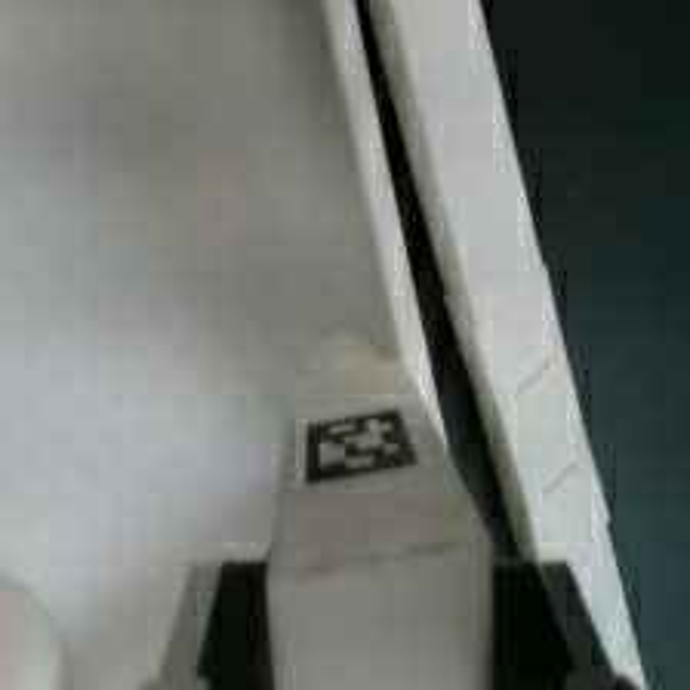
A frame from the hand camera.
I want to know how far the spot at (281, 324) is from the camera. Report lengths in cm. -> Depth: 15.1 centimeters.
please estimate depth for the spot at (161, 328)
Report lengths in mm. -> Roughly 148 millimeters from the viewpoint.
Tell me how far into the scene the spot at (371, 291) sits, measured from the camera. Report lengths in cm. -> Around 15.2 centimeters.
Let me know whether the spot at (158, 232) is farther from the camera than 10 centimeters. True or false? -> True.
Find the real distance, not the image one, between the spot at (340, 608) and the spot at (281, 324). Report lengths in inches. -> Looks like 3.6 inches.
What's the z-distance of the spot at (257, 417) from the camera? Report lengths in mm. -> It's about 154 millimeters away.
